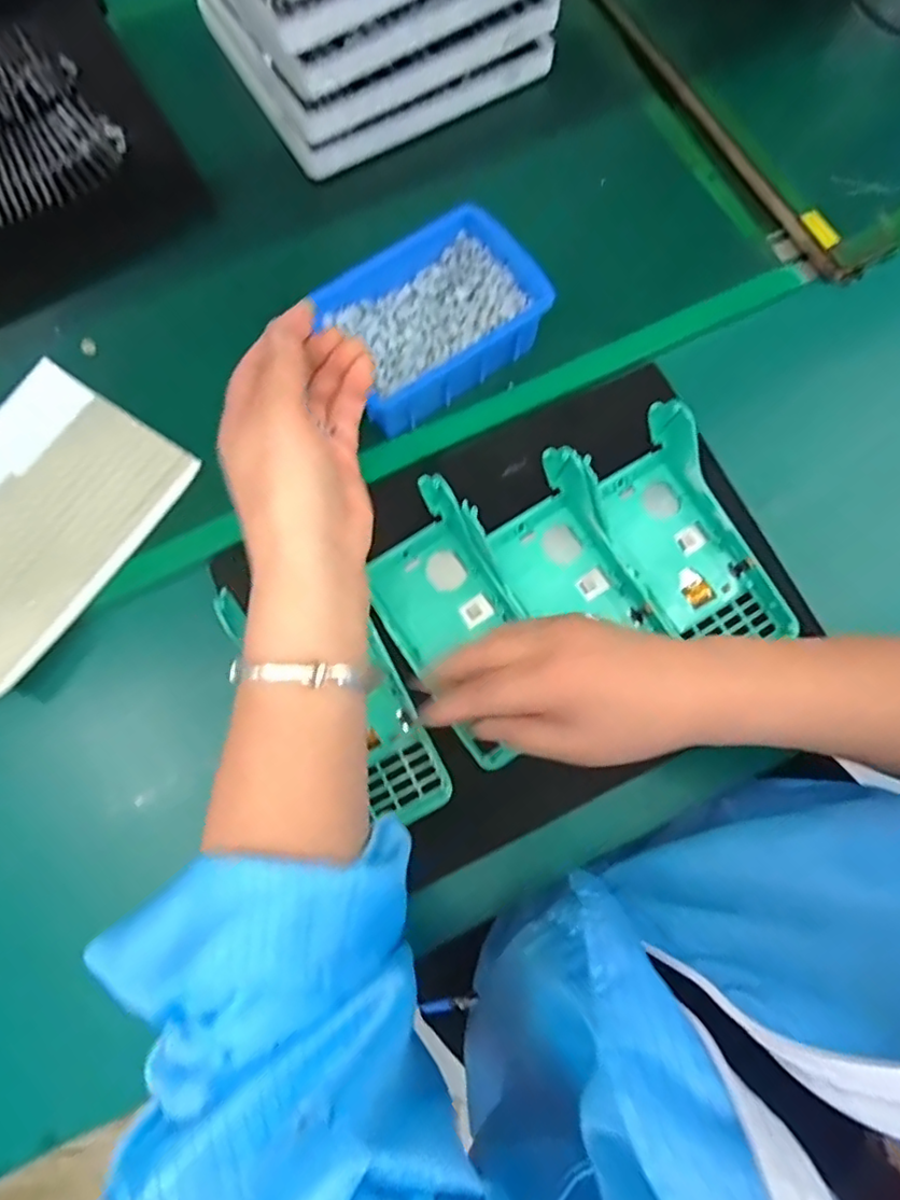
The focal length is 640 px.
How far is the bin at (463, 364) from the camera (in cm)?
44.1
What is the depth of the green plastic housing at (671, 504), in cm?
41.4
